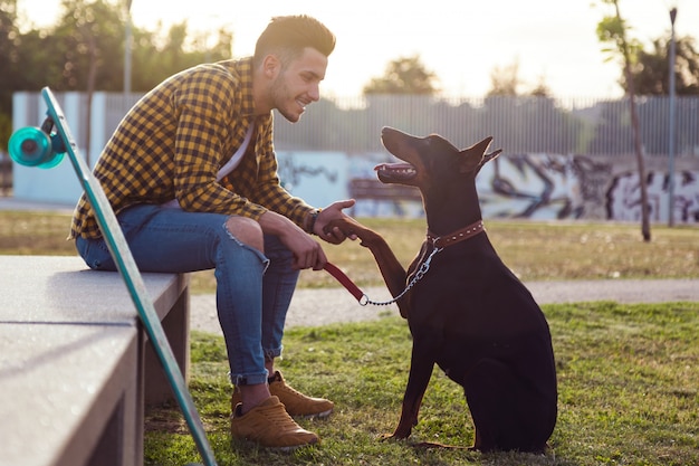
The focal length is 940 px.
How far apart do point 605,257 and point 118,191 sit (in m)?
11.6

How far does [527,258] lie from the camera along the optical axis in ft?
45.8

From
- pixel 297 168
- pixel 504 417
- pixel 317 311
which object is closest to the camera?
pixel 504 417

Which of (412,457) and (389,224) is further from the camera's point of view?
(389,224)

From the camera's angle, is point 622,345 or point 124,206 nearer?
point 124,206

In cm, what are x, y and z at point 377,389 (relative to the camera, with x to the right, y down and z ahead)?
(15, 82, 489)

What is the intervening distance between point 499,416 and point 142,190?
1.74 metres

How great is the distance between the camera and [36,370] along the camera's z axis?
6.68 ft

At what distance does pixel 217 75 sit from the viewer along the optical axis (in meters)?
3.84

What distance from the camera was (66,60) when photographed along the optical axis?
174 ft

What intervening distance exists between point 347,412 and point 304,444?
78 cm

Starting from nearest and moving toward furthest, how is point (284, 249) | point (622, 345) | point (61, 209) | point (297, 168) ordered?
point (284, 249)
point (622, 345)
point (61, 209)
point (297, 168)

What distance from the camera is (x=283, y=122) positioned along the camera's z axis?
36844 mm

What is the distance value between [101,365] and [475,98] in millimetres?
34721

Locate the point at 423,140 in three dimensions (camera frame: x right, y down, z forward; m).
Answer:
(0.35, -0.44, 4.44)

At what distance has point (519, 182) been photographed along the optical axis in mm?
35281

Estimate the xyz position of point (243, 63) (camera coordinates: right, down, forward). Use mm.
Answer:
(-458, -737, 4074)

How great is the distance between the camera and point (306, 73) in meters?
4.05

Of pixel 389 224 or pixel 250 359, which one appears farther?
pixel 389 224

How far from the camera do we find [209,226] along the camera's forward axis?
3.68 meters

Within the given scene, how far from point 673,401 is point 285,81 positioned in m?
2.56

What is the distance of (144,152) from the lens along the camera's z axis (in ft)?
12.9

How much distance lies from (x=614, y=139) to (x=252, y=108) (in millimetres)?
32692
